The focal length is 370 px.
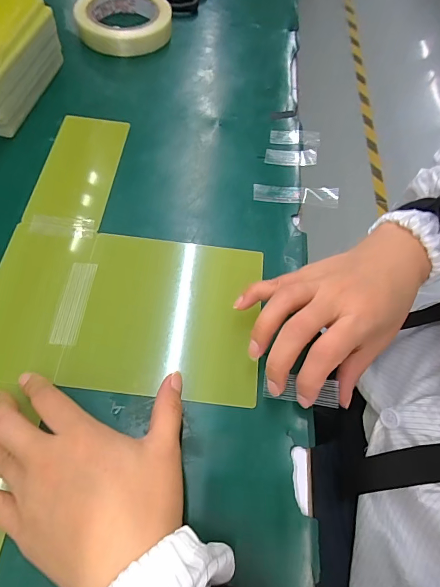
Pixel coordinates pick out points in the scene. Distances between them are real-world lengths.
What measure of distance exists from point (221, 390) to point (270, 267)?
11.5 cm

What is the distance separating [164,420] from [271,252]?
17.1 centimetres

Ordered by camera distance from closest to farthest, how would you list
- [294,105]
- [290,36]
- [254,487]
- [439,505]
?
[254,487], [439,505], [294,105], [290,36]

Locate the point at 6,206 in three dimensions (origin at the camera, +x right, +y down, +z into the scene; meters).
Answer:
(-0.190, -0.076, 0.333)

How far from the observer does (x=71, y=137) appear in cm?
37.1

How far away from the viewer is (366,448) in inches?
14.10

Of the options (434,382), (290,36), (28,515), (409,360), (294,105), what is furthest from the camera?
(290,36)

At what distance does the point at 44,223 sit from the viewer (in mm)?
320

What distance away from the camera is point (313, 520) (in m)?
0.220

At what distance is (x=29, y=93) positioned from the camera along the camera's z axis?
375 millimetres

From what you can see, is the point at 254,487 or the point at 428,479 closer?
the point at 254,487

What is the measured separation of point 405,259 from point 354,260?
0.111ft

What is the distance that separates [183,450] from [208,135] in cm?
30.7

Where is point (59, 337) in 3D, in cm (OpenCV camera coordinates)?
(-11.9, 3.4, 27.0)

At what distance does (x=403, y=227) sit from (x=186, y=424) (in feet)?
0.701

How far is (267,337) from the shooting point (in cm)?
24.3

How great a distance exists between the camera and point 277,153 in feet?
1.283

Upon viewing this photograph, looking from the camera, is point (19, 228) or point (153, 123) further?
point (153, 123)

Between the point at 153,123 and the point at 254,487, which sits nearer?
the point at 254,487

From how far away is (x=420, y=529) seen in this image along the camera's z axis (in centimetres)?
32.8

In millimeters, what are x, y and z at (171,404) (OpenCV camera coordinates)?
(-32, 73, 236)

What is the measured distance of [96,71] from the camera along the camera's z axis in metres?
0.434

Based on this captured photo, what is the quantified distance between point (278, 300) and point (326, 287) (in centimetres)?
3.6
